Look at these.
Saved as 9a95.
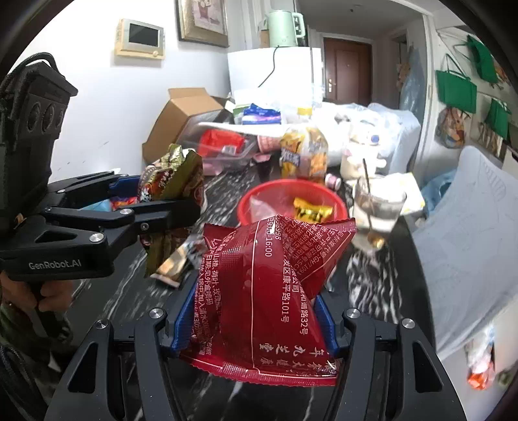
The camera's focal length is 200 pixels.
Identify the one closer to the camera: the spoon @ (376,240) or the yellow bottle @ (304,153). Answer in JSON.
{"result": "spoon"}
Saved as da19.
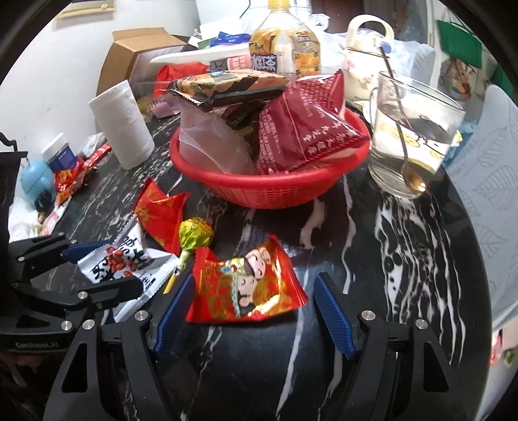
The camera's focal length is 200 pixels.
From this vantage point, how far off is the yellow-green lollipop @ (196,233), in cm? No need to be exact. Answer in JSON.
{"result_cm": 14}
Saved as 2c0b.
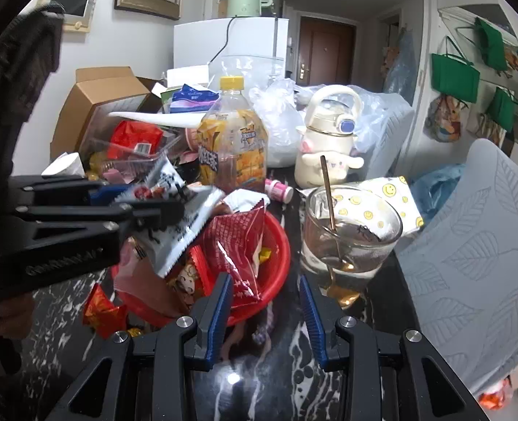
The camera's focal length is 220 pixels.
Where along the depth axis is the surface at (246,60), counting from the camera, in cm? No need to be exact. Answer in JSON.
{"result_cm": 51}
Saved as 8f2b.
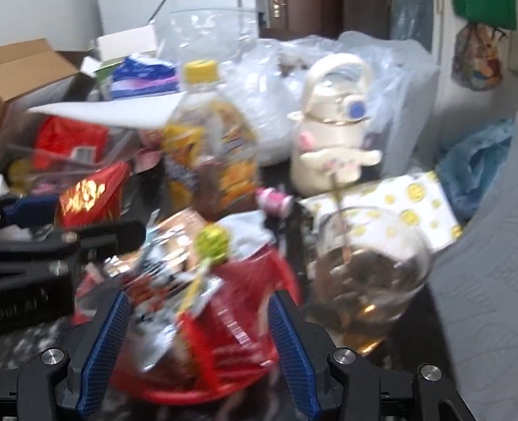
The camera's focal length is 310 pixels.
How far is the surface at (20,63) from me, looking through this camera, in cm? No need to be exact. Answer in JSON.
{"result_cm": 38}
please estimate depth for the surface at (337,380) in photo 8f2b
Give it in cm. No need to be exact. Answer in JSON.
{"result_cm": 8}
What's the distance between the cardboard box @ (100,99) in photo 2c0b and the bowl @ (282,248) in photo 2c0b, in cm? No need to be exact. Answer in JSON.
{"result_cm": 47}
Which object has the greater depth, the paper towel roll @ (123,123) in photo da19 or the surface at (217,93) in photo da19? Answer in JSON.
{"result": "paper towel roll @ (123,123) in photo da19"}
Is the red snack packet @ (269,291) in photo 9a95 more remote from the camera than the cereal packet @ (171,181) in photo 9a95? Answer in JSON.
{"result": false}
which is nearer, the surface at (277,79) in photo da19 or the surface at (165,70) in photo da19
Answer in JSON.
{"result": "surface at (277,79) in photo da19"}
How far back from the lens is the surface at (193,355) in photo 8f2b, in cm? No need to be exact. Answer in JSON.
{"result_cm": 17}
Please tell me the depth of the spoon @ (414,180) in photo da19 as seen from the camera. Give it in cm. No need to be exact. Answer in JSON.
{"result_cm": 14}
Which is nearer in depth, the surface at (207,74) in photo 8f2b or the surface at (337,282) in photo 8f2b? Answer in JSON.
{"result": "surface at (337,282) in photo 8f2b"}
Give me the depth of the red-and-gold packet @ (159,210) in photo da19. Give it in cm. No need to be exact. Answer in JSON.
{"result_cm": 15}
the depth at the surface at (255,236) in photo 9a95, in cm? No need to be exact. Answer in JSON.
{"result_cm": 9}
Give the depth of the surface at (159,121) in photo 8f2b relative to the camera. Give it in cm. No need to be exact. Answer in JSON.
{"result_cm": 35}
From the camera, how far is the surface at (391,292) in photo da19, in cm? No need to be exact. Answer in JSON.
{"result_cm": 11}
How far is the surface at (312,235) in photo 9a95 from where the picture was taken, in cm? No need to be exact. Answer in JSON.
{"result_cm": 9}
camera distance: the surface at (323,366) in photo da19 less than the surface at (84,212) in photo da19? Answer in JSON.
{"result": true}
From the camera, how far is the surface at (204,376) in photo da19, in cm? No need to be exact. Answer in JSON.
{"result_cm": 10}
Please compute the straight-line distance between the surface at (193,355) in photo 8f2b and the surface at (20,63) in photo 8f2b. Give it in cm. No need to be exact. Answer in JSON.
{"result_cm": 55}
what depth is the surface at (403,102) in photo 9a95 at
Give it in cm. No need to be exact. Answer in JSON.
{"result_cm": 132}
